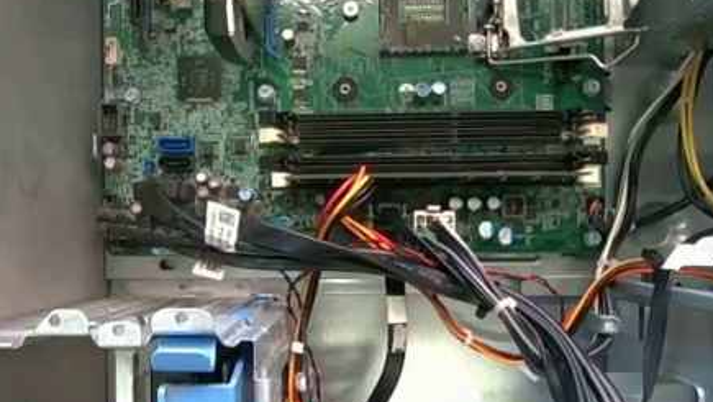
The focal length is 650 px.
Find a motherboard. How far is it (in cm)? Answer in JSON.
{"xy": [323, 12], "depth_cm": 31.5}
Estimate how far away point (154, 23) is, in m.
0.32
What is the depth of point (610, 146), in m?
0.32
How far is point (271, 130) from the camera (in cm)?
30.1
